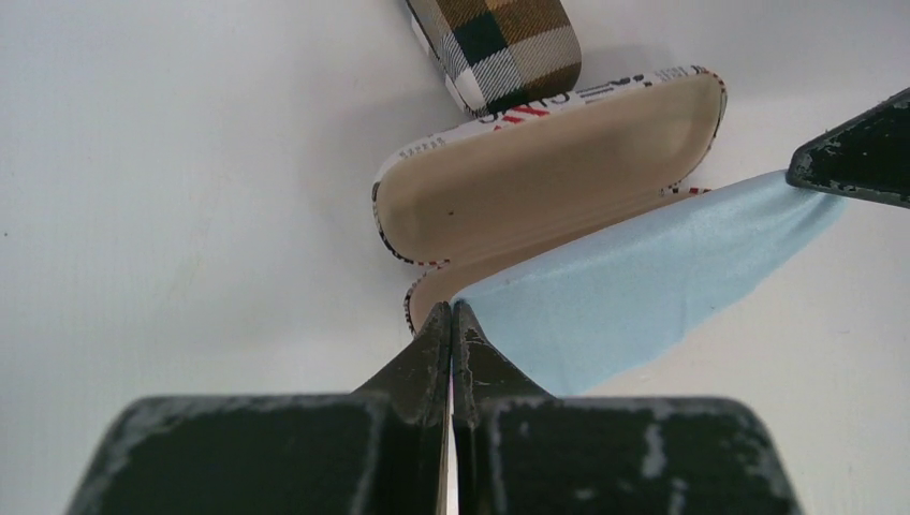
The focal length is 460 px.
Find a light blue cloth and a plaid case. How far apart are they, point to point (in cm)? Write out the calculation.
Light blue cloth: pixel (589, 308), depth: about 16.7 cm
Plaid case: pixel (500, 43), depth: about 19.2 cm
Difference across the image: about 11.2 cm
Depth difference = 19.2 - 16.7 = 2.5 cm
Distance = sqrt(difference across the image^2 + depth difference^2) = sqrt(11.2^2 + 2.5^2) = 11.5 cm
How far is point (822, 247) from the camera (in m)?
0.24
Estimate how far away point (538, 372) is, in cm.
17.7
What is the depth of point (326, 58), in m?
0.22
